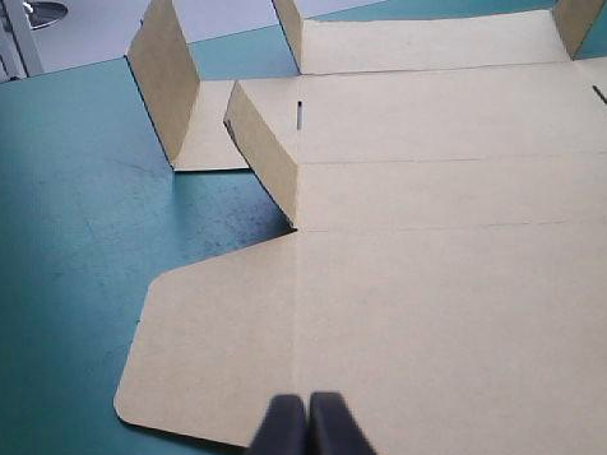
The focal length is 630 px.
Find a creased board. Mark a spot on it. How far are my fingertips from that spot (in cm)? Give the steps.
Where the fingertips would meet: at (310, 440), depth ≈ 12.0 cm
Creased board: at (328, 47), depth ≈ 69.1 cm
Ahead = object depth - fingertip depth = 69.1 - 12.0 = 57.1 cm
Right of the fingertips ≈ 2.7 cm
Down from the fingertips ≈ -28.0 cm
Distance = sqrt(ahead^2 + right^2 + down^2) = sqrt(57.1^2 + 2.7^2 + (-28.0)^2) = 63.7 cm
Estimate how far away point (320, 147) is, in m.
0.530
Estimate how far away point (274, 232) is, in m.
0.445
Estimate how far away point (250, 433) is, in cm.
31.7
